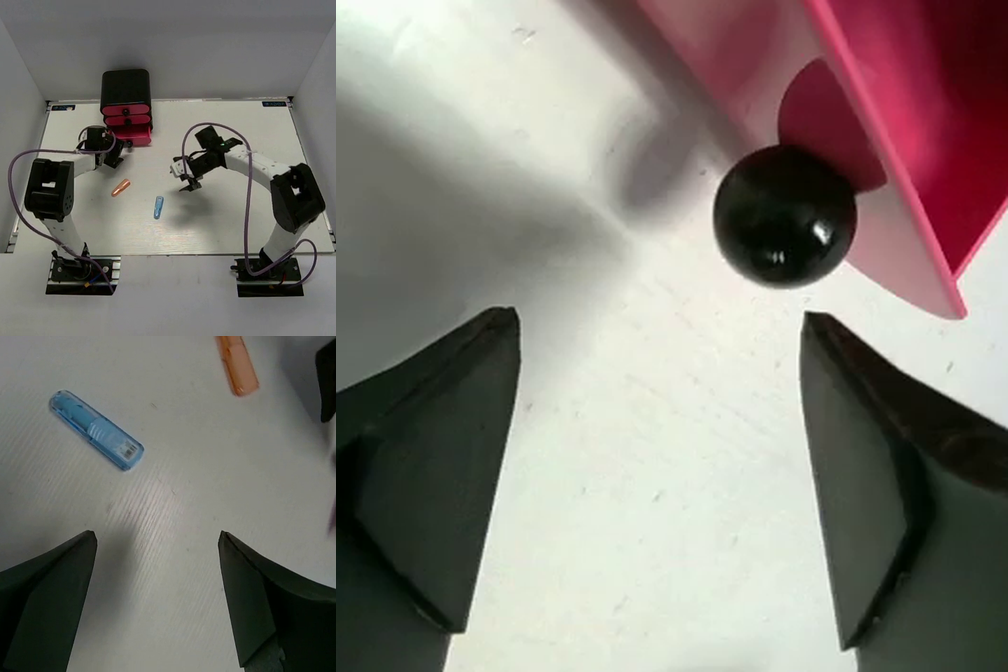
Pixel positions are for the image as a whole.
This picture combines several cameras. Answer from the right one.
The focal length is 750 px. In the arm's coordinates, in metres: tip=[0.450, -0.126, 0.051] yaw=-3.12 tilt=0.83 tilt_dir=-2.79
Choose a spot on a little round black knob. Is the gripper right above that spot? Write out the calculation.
Little round black knob: at (784, 214)
Going straight down, the gripper lands at: (552, 255)
Error right in the image ≈ 0.029 m
Error up in the image ≈ 0.017 m
Image right, in the arm's axes = (cos(yaw), sin(yaw)) = (cos(-3.12), sin(-3.12)) = (-1.000, -0.022)
Image up, in the arm's axes = (-sin(yaw), cos(yaw)) = (0.022, -1.000)
Move = error right × image right + error up × image up = 0.029 × (-1.000, -0.022) + 0.017 × (0.022, -1.000) = (-0.029, -0.018) m
New position = tip + move = (0.450, -0.126) + (-0.029, -0.018) = (0.421, -0.144) m
Distance to move = √((-0.029)² + (-0.018)²) = 0.034 m
Lined up (within 0.02 m)? 0.034 ≥ 0.02, so no
